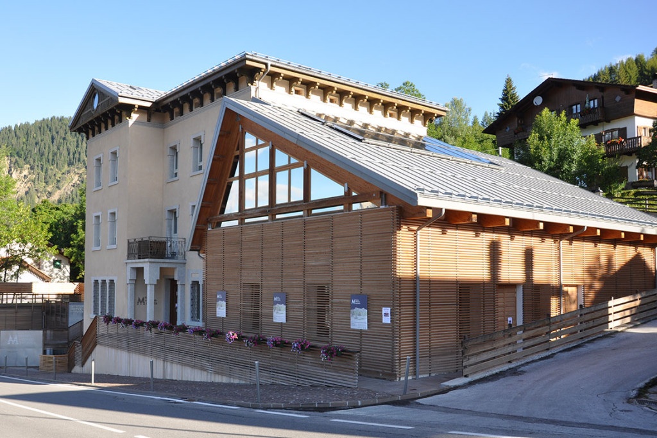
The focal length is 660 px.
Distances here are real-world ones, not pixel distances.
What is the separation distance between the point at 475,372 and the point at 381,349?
2.47 meters

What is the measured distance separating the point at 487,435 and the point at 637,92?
50.5 metres

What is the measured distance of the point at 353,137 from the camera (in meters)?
22.5

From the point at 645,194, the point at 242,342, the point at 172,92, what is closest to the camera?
the point at 242,342

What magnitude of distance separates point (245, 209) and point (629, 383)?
13.9 meters

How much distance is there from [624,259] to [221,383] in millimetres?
15264

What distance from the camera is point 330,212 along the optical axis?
65.0 feet

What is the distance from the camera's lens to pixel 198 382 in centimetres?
2195

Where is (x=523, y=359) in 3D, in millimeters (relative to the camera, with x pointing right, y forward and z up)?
(5291, 17953, -3826)

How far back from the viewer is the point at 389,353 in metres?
17.1

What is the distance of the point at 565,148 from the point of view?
4306 cm

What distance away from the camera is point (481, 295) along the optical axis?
1908cm

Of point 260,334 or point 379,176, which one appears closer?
point 379,176

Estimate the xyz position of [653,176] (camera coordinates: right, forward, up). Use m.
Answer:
(27.03, 54.97, 3.50)

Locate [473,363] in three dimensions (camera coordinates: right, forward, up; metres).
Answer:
(3.66, 16.72, -3.64)

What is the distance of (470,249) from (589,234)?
603cm

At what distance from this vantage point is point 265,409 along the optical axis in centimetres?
1463

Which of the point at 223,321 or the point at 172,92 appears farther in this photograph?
the point at 172,92

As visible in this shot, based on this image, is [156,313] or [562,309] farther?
[156,313]

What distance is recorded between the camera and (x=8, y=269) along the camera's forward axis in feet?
216

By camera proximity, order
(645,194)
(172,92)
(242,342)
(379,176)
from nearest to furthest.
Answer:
1. (379,176)
2. (242,342)
3. (172,92)
4. (645,194)

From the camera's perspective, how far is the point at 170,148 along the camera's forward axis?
34.5m

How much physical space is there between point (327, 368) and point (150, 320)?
16.8m
